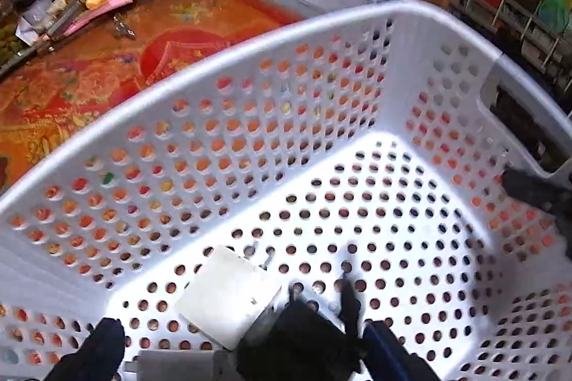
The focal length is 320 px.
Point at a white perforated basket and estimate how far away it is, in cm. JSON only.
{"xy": [231, 80], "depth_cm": 13.7}
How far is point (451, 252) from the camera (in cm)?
19.6
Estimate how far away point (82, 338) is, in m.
0.169
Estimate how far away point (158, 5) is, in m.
0.396
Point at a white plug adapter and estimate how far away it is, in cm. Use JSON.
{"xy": [229, 299], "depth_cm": 18.0}
